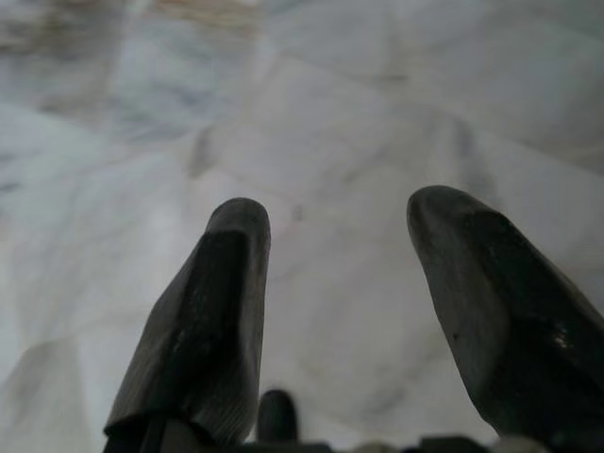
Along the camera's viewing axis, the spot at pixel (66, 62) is 0.89 m out.
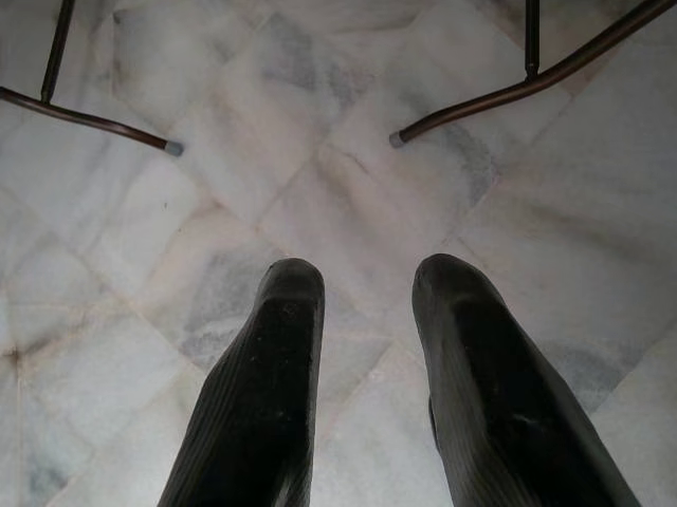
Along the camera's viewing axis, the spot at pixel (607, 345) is 0.64 m out.
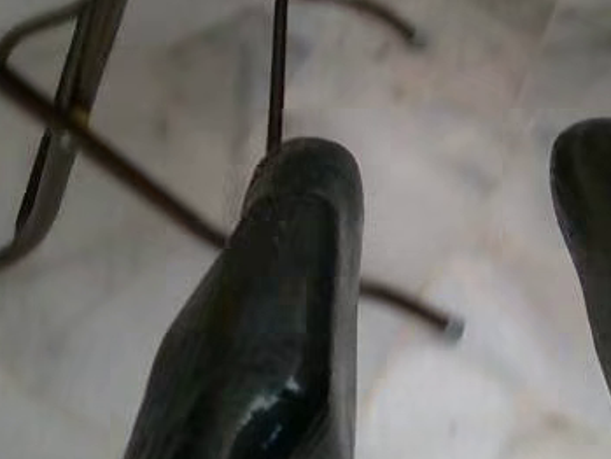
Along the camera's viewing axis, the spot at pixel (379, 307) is 0.83 m out.
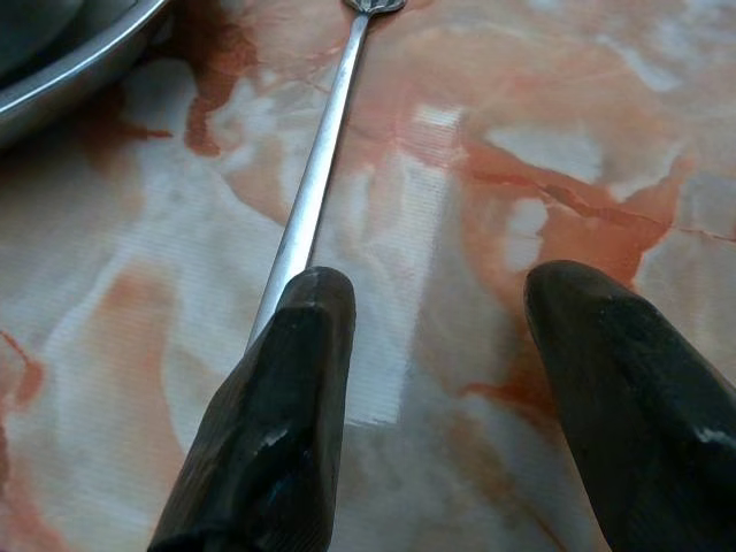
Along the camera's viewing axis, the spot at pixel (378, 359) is 0.11 m out.
